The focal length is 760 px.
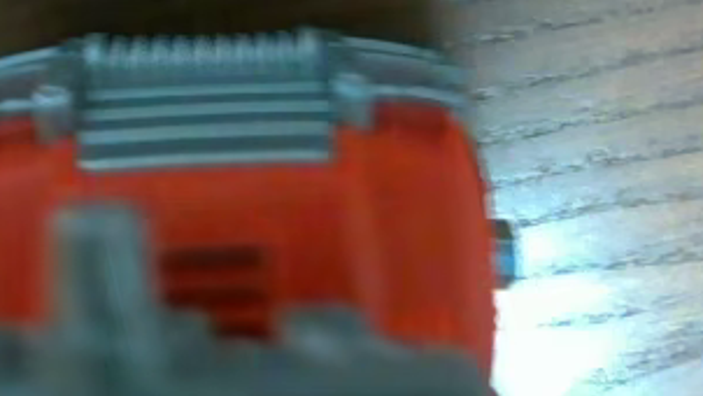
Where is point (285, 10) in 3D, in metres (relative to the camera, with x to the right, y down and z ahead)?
(-0.009, -0.024, 0.096)

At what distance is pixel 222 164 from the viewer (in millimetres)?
79

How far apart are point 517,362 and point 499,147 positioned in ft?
0.12

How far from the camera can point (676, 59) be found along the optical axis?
10.8 cm

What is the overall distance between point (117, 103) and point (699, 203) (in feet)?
0.28

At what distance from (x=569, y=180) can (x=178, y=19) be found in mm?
60

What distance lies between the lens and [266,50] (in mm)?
88

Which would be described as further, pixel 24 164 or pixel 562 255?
pixel 562 255

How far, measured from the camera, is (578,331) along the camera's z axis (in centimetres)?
12.5

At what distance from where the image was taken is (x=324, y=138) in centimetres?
8.3

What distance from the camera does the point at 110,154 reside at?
0.257 feet

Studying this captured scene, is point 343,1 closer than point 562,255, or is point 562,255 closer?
point 343,1

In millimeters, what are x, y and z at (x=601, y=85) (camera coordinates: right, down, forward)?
(34, -15, 108)

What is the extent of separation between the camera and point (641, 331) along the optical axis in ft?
0.42

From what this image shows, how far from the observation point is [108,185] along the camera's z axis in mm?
77

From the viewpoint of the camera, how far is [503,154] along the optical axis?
0.360ft

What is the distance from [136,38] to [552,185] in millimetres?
62

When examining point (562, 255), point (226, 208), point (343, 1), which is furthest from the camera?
point (562, 255)

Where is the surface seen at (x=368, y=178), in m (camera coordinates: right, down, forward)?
(0.002, -0.002, 0.082)

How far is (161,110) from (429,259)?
34 mm

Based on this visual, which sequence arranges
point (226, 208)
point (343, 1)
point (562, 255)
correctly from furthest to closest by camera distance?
point (562, 255) > point (343, 1) > point (226, 208)
